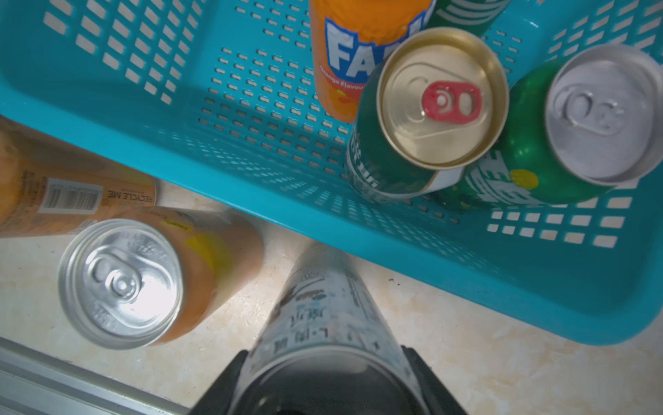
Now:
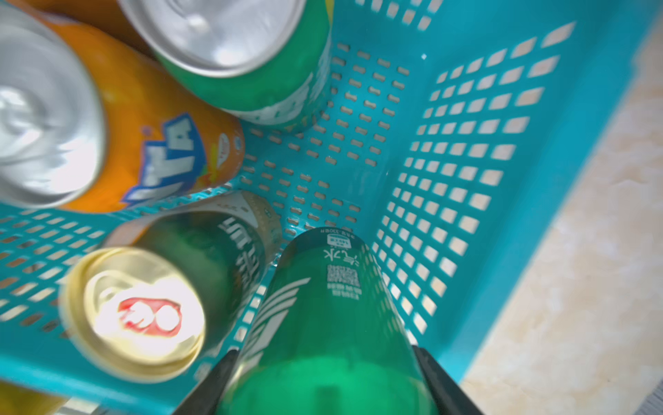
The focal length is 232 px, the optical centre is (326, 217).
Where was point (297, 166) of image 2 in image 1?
hidden
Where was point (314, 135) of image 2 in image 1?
hidden
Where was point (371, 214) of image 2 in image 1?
hidden
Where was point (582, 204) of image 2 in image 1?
out of view
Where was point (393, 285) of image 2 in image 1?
hidden
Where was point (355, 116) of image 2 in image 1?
hidden
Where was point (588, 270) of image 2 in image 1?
out of view
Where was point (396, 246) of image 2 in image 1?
hidden
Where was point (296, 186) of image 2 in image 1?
hidden
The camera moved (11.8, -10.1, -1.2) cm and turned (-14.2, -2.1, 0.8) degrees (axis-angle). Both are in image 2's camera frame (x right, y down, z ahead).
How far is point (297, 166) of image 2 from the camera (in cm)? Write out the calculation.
Match in image 1: hidden, so can't triangulate
Depth by eye ≈ 18.5 cm
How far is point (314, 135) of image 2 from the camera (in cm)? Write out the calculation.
Match in image 1: hidden, so can't triangulate
Depth by eye ≈ 17.9 cm
